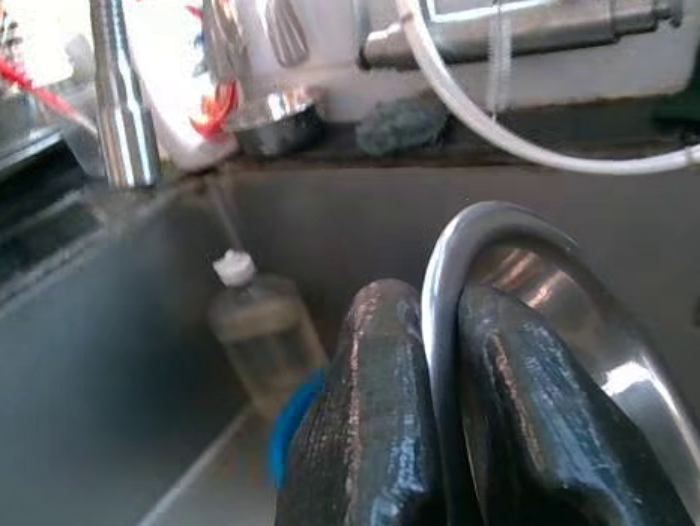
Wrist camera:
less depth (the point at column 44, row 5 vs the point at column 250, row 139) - The point at column 250, row 139.
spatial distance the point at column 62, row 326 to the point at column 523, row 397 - 42.7 centimetres.
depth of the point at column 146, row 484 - 48.9 centimetres.
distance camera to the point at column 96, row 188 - 55.9 centimetres.
